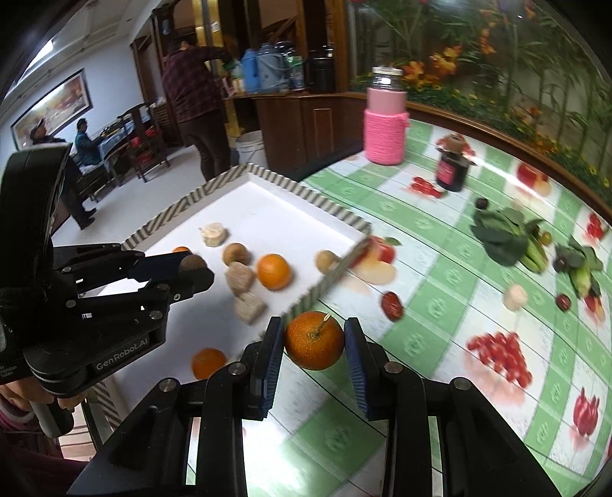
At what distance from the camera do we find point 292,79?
115.2 centimetres

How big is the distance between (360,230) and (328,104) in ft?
4.141

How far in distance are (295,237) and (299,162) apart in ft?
4.482

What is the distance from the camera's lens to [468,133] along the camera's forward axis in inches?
30.91

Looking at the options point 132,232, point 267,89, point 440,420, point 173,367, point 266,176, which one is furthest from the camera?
point 132,232

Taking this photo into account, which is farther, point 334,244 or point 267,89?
point 267,89

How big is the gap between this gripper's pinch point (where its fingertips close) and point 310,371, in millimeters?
74

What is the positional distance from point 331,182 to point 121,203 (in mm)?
2880

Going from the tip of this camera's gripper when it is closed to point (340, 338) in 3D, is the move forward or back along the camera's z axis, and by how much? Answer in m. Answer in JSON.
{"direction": "back", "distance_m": 0.021}

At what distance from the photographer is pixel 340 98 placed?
111.1 cm

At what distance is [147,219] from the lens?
1.712 metres

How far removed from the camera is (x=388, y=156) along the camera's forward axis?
0.382 m

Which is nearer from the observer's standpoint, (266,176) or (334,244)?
(334,244)

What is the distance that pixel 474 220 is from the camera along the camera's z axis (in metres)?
0.288

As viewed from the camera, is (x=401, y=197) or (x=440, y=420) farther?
(x=401, y=197)

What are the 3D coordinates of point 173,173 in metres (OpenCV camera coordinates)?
(-1.616, -1.046, 2.263)

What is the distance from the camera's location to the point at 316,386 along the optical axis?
0.172 metres

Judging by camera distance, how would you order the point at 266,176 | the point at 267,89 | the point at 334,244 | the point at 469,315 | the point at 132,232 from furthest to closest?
the point at 132,232
the point at 267,89
the point at 266,176
the point at 334,244
the point at 469,315

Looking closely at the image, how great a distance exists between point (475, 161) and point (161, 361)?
61.6 cm

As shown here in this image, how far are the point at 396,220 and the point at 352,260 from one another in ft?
0.342

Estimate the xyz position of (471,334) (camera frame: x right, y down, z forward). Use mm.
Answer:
(156, 70, 184)

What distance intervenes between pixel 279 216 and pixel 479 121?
1.141 m

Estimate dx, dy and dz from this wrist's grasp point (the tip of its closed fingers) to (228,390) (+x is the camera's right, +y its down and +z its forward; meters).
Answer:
(-0.027, 0.003, -0.066)

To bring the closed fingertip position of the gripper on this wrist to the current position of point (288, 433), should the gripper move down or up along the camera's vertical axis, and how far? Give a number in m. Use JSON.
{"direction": "down", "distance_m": 0.095}

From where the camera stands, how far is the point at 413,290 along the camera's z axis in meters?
0.224

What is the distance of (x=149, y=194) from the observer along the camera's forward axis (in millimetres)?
2014

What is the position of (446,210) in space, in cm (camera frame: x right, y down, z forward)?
(20.2, -8.0, 30.6)
